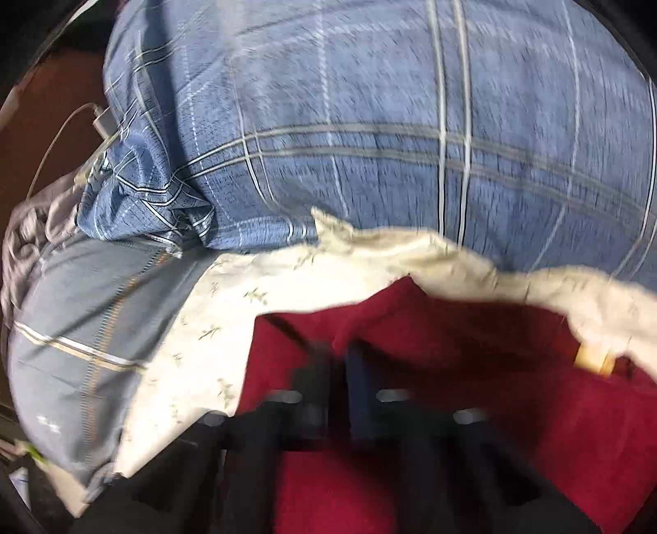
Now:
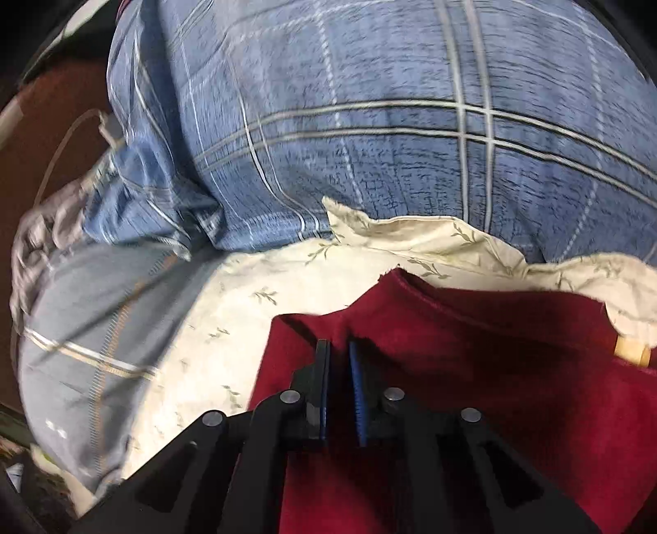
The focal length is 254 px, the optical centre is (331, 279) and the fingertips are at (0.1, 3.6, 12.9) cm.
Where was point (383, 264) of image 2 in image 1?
[366, 271]
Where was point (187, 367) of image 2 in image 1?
[180, 361]
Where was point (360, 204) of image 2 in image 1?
[346, 216]
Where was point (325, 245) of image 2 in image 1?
[312, 252]
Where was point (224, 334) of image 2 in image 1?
[217, 331]
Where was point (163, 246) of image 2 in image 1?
[156, 244]
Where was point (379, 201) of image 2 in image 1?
[363, 214]
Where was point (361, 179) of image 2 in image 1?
[348, 194]
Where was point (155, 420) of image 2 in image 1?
[149, 413]
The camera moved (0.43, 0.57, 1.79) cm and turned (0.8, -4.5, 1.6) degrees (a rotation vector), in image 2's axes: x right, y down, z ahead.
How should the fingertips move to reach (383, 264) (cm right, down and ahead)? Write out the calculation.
Match in image 1: (366, 271)
Lens distortion: small
Corrected for the turn = (366, 271) rotated by (-0.8, 4.5, -1.6) degrees = (386, 273)
Parallax in y = 273 − 264 = 9 px, too small to triangulate
Depth by eye ≈ 15.0 cm
Right of the camera = (x − centre x) × depth / focal length = (383 − 331) × 15.0 / 254 = 3.1 cm
Down from the camera = (y − centre y) × depth / focal length = (264 − 279) × 15.0 / 254 = -0.9 cm
From the fingertips = (right, down, depth) − fingertips = (3.1, -0.9, 15.0) − (0.1, 3.6, 12.9) = (3.0, -4.5, 2.1) cm
Between the fingers? no
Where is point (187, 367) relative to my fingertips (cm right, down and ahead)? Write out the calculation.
Match in image 1: (180, 361)
Lens distortion: too large to triangulate
Depth by eye ≈ 17.8 cm
Right of the camera ≈ -12.1 cm
Down from the camera ≈ 7.3 cm
From the fingertips = (right, down, depth) − fingertips = (-12.1, 7.3, 17.8) − (0.1, 3.6, 12.9) = (-12.2, 3.7, 4.9) cm
Between the fingers? no
